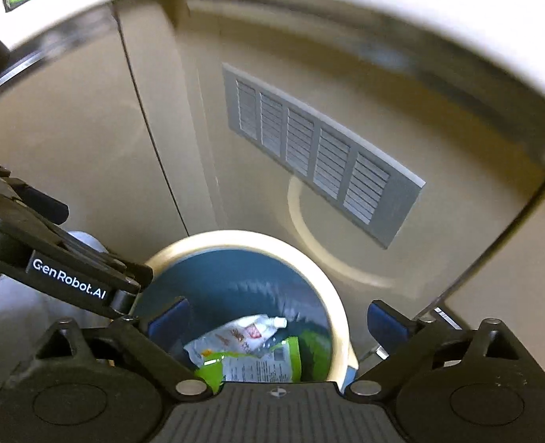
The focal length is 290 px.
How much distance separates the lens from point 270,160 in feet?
1.063

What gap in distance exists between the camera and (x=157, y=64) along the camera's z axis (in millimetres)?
331

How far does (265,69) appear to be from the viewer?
0.777 feet

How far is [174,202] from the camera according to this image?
51.7 cm

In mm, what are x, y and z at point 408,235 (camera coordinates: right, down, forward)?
(106, 10, 215)

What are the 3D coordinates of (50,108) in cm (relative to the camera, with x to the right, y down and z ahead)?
(-26.3, -13.6, 26.1)

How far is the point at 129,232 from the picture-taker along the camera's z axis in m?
0.477

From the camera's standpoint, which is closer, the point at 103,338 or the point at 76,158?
the point at 103,338

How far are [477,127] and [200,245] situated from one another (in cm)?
33.7

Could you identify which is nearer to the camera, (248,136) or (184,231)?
(248,136)

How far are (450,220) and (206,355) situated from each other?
0.482m

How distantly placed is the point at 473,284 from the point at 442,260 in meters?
0.032

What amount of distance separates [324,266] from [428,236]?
184 millimetres

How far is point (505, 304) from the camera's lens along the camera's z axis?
0.153 meters

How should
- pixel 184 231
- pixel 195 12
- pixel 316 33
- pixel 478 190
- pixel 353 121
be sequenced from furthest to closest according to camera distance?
pixel 184 231, pixel 195 12, pixel 353 121, pixel 316 33, pixel 478 190

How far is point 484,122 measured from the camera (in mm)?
119

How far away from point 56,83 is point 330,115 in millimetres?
305

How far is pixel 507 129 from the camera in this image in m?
0.110

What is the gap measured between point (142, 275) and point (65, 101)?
0.260m

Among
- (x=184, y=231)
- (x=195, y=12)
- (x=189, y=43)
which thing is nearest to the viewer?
(x=195, y=12)

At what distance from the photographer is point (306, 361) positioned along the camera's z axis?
18.15 inches

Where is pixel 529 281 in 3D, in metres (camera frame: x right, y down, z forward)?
(0.159, 0.035, 0.130)
